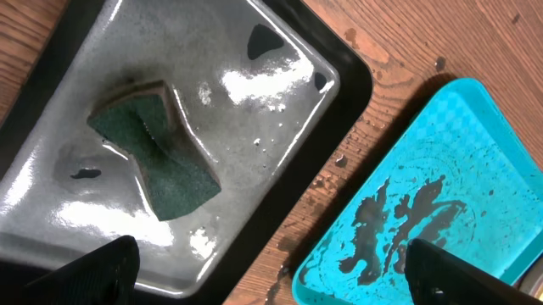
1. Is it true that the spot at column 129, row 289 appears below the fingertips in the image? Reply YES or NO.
YES.
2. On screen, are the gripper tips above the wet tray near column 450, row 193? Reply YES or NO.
NO.
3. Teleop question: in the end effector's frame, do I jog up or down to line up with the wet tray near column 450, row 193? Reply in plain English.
In the gripper's own frame, the vertical direction toward the wet tray near column 450, row 193 is down.
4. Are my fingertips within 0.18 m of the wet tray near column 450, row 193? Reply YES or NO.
NO
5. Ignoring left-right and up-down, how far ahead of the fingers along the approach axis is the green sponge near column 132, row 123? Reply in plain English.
The forward offset of the green sponge near column 132, row 123 from the gripper's fingertips along the gripper's pointing direction is 90 mm.
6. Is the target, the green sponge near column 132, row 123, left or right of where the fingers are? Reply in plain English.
The green sponge near column 132, row 123 is positioned to the gripper's left.
